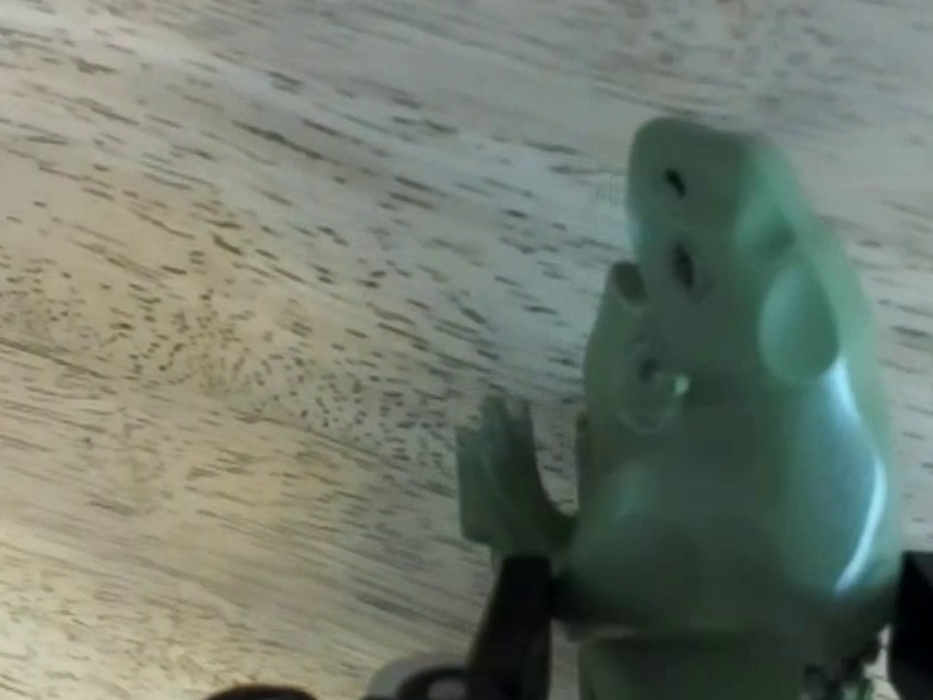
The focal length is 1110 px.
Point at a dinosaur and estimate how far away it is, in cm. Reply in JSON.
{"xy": [740, 490], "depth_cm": 14.1}
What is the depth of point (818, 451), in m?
0.137
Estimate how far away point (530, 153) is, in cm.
18.3
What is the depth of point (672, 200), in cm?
14.1
